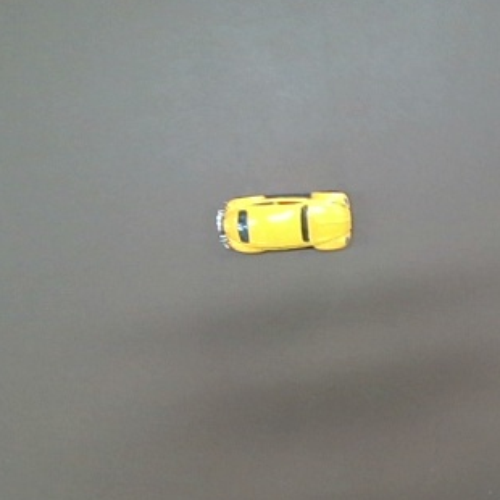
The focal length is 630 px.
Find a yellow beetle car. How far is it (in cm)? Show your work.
Location: (258, 223)
Endpoints: (216, 224), (350, 221)
Span in pixels = √((350 - 216)² + (224 - 221)²) = 134 px
Actual span ≈ 11.1 cm
Depth = focal length · actual span / span in pixels = 630 · 11.1 / 134 = 52.2 cm
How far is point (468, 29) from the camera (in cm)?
50.1
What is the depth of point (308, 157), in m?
0.523
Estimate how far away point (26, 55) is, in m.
0.498
